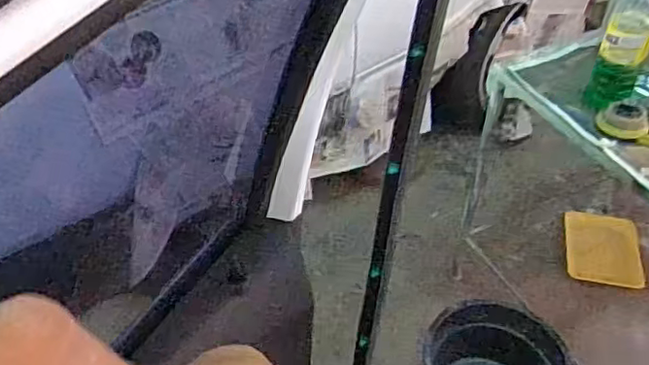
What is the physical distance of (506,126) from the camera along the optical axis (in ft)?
7.920

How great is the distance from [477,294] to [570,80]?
74.6cm

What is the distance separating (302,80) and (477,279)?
1444mm

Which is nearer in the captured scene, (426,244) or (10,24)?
(10,24)

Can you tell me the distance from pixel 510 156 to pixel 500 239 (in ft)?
1.061

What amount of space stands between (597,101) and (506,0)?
3.223 ft

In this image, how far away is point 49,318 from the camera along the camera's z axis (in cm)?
9.4

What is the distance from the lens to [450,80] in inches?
94.49

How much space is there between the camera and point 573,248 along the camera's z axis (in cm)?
215.7

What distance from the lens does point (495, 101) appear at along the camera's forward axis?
140.6 centimetres

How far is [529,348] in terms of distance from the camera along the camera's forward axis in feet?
4.929

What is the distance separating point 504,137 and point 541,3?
524 mm

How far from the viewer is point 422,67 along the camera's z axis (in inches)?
16.32

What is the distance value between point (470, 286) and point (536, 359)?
13.01 inches

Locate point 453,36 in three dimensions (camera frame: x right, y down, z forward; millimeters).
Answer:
(433, -493, 2045)

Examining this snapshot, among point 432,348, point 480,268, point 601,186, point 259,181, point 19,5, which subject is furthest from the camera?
point 601,186

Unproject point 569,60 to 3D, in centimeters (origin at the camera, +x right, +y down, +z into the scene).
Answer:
(52.0, -25.9, 129.4)

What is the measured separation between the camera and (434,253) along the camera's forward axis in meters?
1.868

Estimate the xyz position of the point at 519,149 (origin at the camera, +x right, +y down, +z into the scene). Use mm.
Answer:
(738, -124, 2314)

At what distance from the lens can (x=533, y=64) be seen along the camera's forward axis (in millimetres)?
1339

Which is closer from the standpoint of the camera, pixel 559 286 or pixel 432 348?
pixel 432 348

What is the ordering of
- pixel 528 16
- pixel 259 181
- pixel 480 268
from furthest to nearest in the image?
pixel 528 16 > pixel 480 268 > pixel 259 181

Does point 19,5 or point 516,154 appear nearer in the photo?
point 19,5
